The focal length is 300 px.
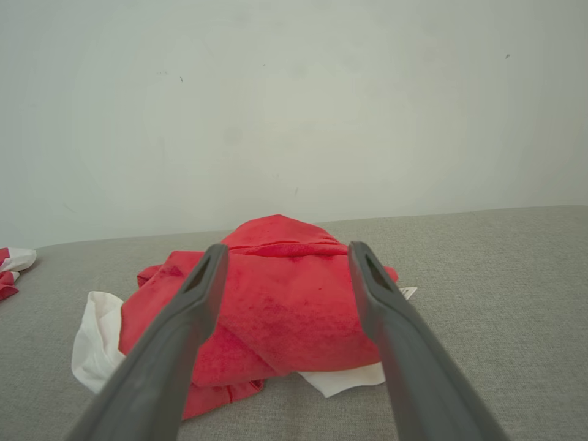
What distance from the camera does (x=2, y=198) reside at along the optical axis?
30.54 inches

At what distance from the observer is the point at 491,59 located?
1.654ft

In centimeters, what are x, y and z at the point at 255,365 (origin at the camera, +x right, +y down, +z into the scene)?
(-2.4, 9.1, 18.2)

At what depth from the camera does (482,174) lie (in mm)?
570

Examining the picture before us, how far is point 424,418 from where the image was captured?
55 millimetres

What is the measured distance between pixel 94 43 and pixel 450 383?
2.561 ft

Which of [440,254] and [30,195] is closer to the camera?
[440,254]

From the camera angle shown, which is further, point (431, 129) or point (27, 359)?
point (431, 129)

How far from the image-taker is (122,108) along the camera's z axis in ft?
2.087

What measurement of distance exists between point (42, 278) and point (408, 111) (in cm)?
64.7

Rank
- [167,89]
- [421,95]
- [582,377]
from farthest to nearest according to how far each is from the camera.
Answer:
1. [167,89]
2. [421,95]
3. [582,377]

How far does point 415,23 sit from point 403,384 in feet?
1.954

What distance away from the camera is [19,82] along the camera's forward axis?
2.139ft

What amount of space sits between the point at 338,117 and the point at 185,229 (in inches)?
16.78

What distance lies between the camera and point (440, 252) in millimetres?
335

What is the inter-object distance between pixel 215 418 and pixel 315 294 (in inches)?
4.58

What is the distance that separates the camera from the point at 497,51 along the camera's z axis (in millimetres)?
500

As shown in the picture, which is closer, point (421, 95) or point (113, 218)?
point (421, 95)

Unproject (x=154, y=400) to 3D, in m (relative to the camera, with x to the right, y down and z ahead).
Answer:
(-0.029, 0.037, 0.059)

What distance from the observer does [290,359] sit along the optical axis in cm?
17.0

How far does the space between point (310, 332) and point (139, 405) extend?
11.8cm

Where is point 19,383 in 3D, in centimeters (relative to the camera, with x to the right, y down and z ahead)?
(-24.3, 14.4, 24.9)

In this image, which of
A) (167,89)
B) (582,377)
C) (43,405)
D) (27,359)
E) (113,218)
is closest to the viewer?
(582,377)
